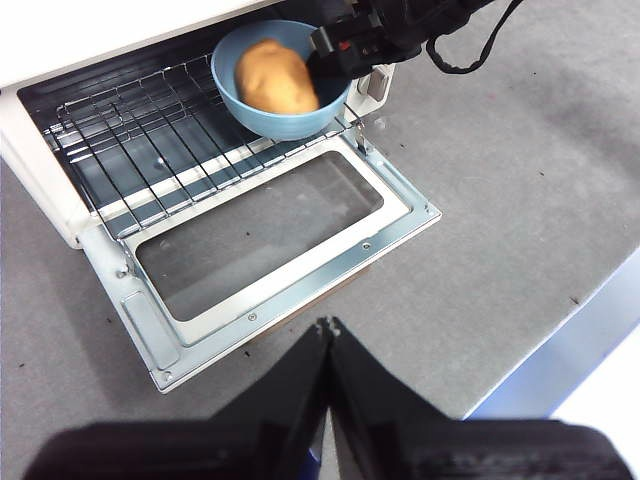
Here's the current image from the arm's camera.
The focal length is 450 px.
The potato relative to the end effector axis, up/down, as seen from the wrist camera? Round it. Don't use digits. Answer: seven centimetres up
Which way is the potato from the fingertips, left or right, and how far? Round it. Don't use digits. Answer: five centimetres left
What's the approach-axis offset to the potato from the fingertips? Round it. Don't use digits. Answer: thirty centimetres
